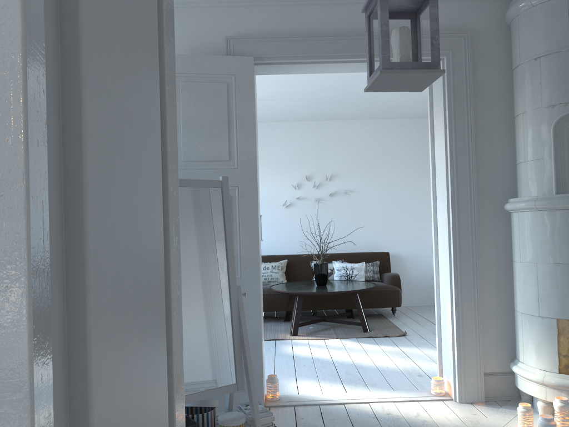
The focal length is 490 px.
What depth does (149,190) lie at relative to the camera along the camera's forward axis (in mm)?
474

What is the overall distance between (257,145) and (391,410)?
6.67ft

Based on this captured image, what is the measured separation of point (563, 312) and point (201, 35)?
285 centimetres

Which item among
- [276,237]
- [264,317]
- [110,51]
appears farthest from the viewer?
[276,237]

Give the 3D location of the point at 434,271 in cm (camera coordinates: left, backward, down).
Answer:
(-110, -362, 36)

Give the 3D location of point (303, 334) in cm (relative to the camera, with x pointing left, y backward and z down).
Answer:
(-21, -559, 127)

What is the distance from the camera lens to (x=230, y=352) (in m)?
2.58

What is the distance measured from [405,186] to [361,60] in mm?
4251

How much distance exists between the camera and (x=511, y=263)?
3364mm

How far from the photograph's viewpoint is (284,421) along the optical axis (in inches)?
121

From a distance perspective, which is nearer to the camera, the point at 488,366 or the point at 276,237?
the point at 488,366

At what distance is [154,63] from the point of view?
20.0 inches

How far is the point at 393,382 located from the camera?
149 inches

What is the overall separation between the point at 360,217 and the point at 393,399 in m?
4.19

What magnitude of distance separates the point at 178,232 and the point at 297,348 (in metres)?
4.55

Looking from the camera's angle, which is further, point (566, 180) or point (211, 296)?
point (566, 180)

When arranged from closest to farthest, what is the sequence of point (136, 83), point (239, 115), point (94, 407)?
point (94, 407)
point (136, 83)
point (239, 115)

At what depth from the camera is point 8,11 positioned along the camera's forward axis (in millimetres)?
236

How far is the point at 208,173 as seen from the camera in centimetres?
320

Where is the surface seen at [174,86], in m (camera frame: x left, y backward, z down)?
(0.13, -0.60, -0.17)

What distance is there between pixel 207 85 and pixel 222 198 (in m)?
0.95

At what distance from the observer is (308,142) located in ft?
24.1

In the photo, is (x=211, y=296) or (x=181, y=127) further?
(x=181, y=127)
